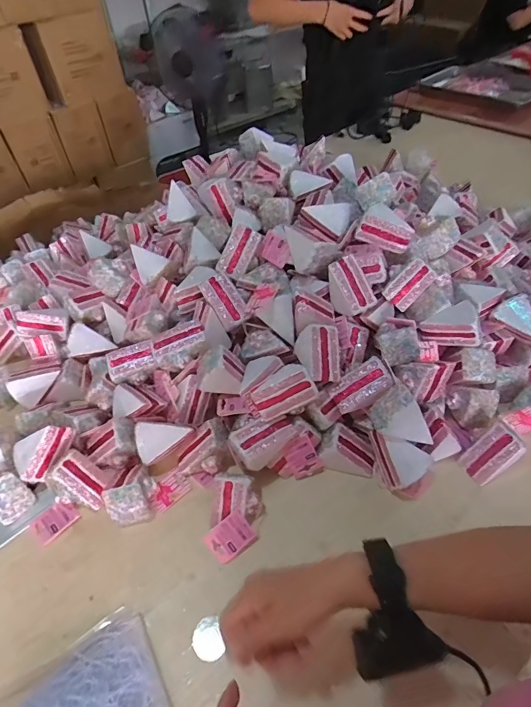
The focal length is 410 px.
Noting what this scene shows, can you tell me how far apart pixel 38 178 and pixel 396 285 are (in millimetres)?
2445

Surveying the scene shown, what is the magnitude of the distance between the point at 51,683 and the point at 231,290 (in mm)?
576

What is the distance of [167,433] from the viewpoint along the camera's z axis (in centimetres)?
64.7

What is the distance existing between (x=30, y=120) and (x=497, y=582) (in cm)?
286.7

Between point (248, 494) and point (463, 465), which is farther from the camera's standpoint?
point (463, 465)

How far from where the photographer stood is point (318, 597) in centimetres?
36.0

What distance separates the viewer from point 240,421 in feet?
2.174

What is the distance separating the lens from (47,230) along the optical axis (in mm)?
1744

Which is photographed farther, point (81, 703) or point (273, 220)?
point (273, 220)

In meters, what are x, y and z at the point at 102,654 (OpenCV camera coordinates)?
(-0.198, 0.367, 0.511)

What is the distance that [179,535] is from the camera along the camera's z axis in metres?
0.621

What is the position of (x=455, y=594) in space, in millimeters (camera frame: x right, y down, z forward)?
(170, 216, 369)

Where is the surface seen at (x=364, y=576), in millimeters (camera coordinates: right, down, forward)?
(86, 193, 357)

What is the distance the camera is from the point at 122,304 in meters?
0.823

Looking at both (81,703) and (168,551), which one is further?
(168,551)

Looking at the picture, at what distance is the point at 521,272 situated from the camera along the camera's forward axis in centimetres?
99.2

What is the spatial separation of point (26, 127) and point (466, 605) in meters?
2.852

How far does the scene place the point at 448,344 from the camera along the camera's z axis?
750mm

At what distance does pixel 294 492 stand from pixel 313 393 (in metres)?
0.166

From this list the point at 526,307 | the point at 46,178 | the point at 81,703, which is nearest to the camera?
the point at 81,703

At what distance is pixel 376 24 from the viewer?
5.678 feet

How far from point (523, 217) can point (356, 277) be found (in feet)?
3.575

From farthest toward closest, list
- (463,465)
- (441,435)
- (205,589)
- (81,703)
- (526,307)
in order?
(526,307) > (463,465) > (441,435) > (205,589) > (81,703)
